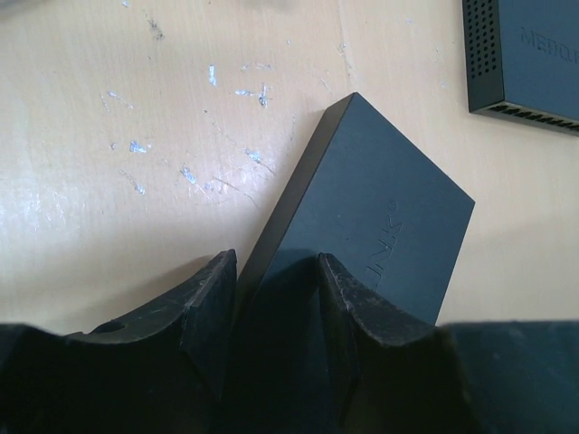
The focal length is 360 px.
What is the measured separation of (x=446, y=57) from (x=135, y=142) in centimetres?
20.5

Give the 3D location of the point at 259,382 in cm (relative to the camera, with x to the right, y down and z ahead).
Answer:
(-1.3, 6.3, 13.9)

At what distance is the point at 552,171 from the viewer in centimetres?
29.1

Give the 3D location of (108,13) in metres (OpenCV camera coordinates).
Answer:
(-0.072, -0.082, 0.137)

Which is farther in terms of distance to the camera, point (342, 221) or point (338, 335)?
point (342, 221)

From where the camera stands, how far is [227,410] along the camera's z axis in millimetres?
133

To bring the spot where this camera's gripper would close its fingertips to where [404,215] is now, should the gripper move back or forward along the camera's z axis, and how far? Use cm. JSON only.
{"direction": "forward", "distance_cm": 2.6}

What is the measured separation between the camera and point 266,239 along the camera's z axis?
156 millimetres

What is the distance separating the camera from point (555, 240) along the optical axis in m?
0.288

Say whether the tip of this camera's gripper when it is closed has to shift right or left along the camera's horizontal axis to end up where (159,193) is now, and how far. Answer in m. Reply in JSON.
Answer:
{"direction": "left", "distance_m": 0.048}

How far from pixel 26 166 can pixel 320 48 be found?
0.144 meters

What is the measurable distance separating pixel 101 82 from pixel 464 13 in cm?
23.9

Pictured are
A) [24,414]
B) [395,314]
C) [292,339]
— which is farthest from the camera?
[292,339]

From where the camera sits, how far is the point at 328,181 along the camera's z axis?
15.6 centimetres

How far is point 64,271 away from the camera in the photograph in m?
0.127

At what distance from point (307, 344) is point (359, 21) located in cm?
17.6

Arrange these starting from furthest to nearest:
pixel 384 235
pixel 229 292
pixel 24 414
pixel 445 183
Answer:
pixel 445 183
pixel 384 235
pixel 229 292
pixel 24 414

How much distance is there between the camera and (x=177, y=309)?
8.7 centimetres

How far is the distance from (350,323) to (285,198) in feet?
0.310

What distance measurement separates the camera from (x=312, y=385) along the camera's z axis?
150 millimetres

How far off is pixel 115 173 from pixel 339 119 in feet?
0.321

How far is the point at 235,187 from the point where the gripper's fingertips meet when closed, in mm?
38

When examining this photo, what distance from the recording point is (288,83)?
0.175 m

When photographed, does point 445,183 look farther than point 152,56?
Yes

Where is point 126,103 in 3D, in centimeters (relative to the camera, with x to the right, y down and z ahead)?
(-6.6, -4.7, 13.9)

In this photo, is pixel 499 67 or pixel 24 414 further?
pixel 499 67

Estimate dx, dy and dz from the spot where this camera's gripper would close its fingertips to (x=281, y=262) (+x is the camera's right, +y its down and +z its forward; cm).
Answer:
(0.2, 0.0, -0.6)
